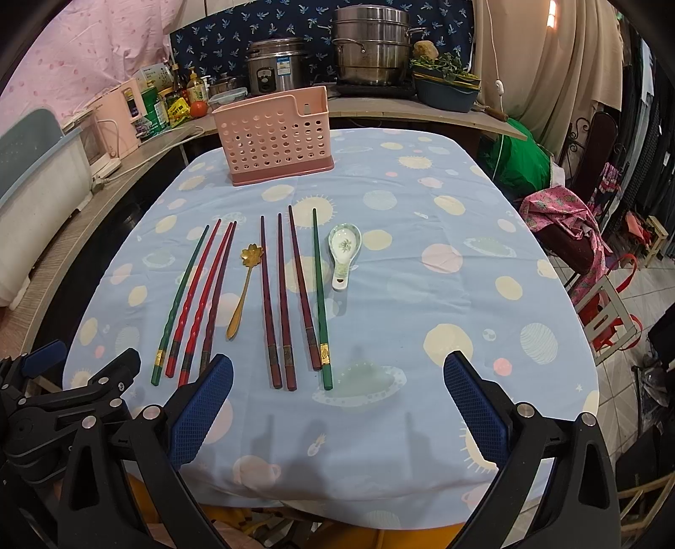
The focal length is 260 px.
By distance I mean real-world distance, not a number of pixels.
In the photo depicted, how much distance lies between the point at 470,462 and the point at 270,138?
1.552ft

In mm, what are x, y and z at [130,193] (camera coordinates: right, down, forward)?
(-575, -248, 515)

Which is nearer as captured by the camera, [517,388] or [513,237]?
[517,388]

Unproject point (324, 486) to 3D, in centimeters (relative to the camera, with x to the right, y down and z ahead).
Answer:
(-1.1, 14.6, 14.8)

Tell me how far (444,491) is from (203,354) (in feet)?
0.78

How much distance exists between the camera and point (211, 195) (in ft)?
1.32

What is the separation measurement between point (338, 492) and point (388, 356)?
11.9 cm

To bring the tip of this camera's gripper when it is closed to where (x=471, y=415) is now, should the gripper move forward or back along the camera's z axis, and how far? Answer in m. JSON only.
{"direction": "back", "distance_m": 0.049}

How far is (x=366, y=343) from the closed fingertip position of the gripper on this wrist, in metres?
0.10

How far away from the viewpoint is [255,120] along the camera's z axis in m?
0.33

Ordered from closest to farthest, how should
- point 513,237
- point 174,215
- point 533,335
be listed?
point 533,335
point 513,237
point 174,215

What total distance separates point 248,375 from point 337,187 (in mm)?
290

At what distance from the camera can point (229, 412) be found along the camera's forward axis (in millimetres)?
185

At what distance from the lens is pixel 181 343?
0.23 meters

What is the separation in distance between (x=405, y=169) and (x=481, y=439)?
429 mm

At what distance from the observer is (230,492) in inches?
5.57

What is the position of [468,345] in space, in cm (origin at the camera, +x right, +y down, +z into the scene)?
(11.6, 5.5, 21.0)

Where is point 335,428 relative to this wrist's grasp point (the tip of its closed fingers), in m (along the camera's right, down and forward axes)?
(-0.004, 0.072, 0.047)

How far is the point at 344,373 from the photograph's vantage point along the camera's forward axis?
205mm

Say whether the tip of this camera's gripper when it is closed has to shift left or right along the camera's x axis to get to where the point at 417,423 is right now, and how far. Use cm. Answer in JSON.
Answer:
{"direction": "right", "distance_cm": 5.8}

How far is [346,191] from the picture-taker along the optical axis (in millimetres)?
367

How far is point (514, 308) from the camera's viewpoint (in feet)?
0.75

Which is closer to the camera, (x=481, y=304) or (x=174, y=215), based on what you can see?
(x=481, y=304)

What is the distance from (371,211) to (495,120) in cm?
76.4

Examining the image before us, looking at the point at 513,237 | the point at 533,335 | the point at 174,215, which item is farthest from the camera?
the point at 174,215

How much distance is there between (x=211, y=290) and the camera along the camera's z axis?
10.61 inches

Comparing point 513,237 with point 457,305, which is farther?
point 513,237
